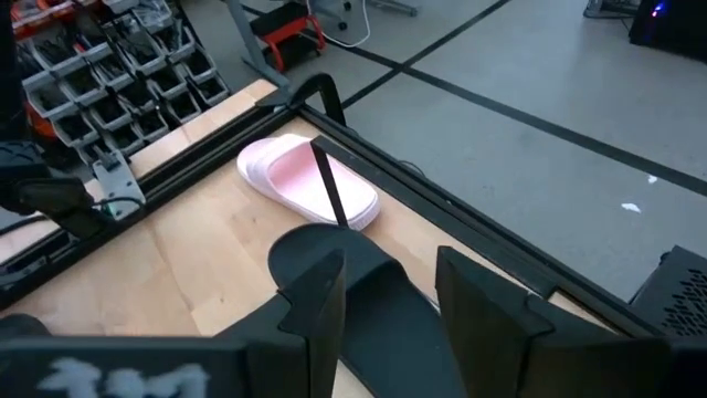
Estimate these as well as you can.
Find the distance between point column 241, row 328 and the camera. 0.06 metres
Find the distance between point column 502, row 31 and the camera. 2.30 metres
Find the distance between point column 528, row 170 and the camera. 1.52 metres
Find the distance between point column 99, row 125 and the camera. 1.84 metres
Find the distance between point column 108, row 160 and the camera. 0.62 metres
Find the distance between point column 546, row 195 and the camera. 1.42 metres
